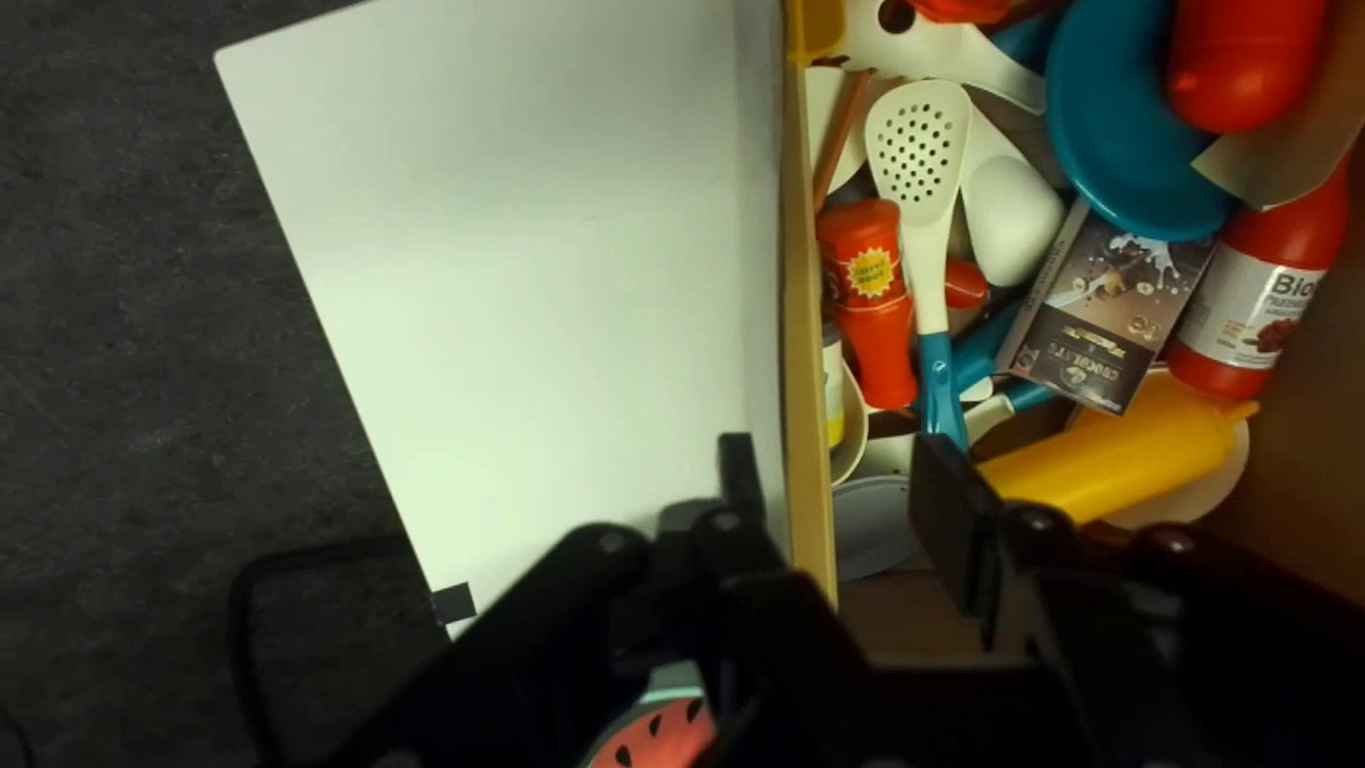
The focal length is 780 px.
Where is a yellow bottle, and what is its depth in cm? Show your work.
Location: (1106, 465)
Opposite edges: (1107, 415), (1150, 497)
Size in the image = √((1150 − 1107)² + (497 − 415)²) = 93 px
Physical size ≈ 3.5 cm
Depth = focal length × physical size / size in the image = 780 × 3.5 / 93 = 29.4 cm
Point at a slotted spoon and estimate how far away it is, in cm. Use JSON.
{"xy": [921, 113], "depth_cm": 28.3}
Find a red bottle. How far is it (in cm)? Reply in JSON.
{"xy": [1282, 243], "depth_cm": 26.2}
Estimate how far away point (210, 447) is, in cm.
115.5
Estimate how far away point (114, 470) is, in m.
1.17
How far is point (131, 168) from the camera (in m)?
1.04
